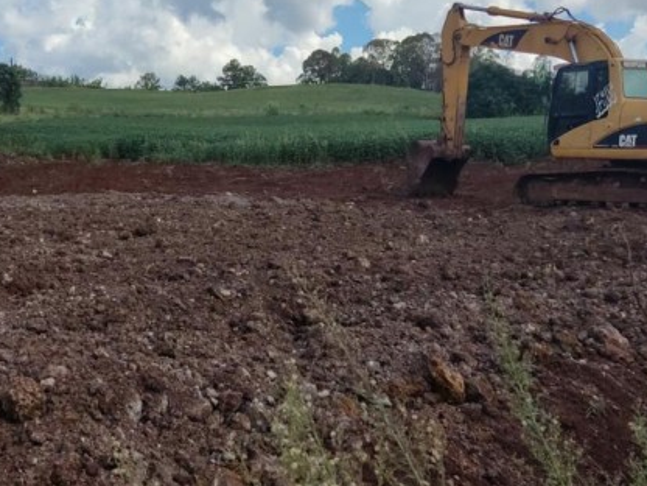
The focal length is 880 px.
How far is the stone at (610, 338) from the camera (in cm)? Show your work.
Edge pixels: (592, 325), (630, 360)
Physical size ≈ 28.7 cm
Size in the image = √((630 - 592)² + (360 - 325)²) = 52 px
Distance = focal length × physical size / size in the image = 880 × 28.7 / 52 = 485.7 cm
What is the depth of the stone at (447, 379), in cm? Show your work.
Edge pixels: (427, 359), (466, 398)
Physical size ≈ 25.2 cm
Size in the image = √((466 - 427)² + (398 - 359)²) = 55 px
Distance = focal length × physical size / size in the image = 880 × 25.2 / 55 = 403.2 cm
